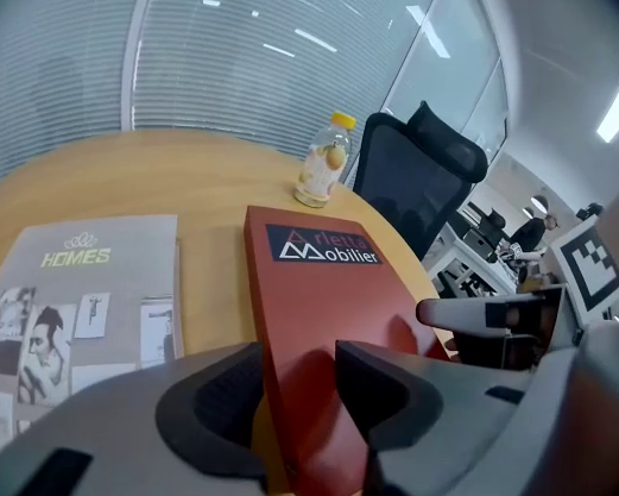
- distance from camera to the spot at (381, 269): 6.4 in
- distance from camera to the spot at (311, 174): 11.6 in
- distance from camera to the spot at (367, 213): 16.9 in
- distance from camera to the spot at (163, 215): 5.2 in
